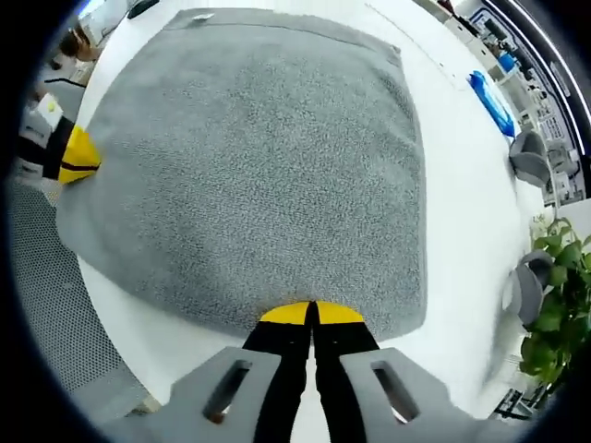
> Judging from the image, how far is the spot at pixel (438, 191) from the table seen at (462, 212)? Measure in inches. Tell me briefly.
1.8 inches
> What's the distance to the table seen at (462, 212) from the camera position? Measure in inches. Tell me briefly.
6.4 inches, roughly.
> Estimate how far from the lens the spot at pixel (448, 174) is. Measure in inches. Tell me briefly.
Roughly 6.5 inches.
